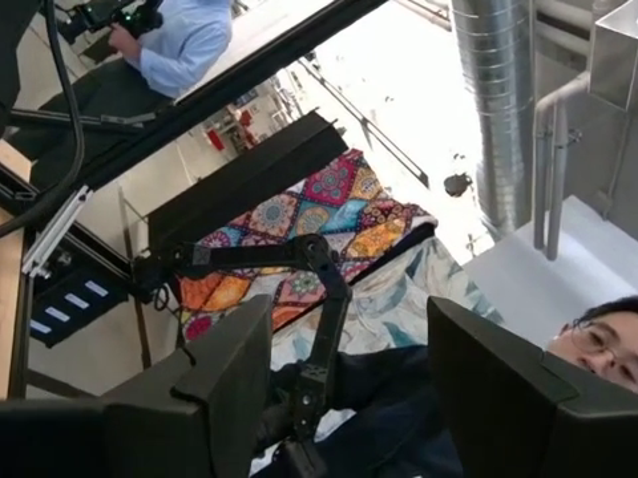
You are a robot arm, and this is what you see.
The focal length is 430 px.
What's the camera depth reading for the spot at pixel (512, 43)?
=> The z-distance from the camera to the spot at pixel (512, 43) is 250 cm.
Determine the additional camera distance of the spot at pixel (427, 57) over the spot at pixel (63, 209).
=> Measured from the camera, the spot at pixel (427, 57) sits behind the spot at pixel (63, 209) by 293 cm.
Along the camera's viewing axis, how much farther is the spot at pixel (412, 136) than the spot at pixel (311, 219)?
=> Compared with the spot at pixel (311, 219), the spot at pixel (412, 136) is farther from the lens by 162 cm.
